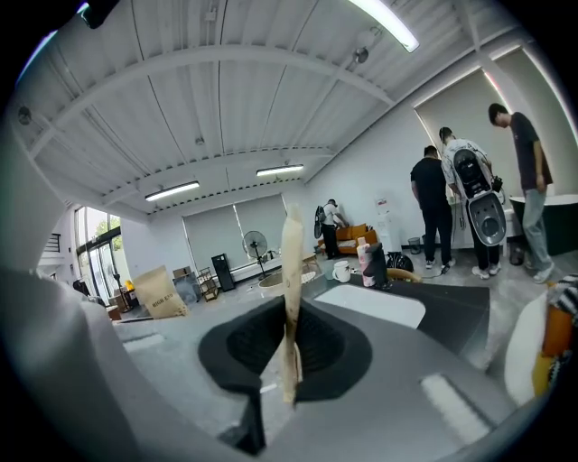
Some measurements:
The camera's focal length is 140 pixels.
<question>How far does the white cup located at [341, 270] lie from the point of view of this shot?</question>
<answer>0.66 m.</answer>
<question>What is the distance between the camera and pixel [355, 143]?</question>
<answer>2.85 m.</answer>
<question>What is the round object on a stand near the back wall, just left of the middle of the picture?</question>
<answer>It is a standing electric fan.</answer>
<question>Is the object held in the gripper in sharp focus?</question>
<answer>No, it looks somewhat blurry because it is so close to the camera.</answer>
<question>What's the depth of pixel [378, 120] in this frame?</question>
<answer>2.11 m.</answer>
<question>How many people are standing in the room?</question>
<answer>Four people.</answer>
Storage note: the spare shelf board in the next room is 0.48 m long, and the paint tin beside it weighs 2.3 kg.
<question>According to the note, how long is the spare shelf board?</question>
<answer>The spare shelf board is 0.48 m long.</answer>
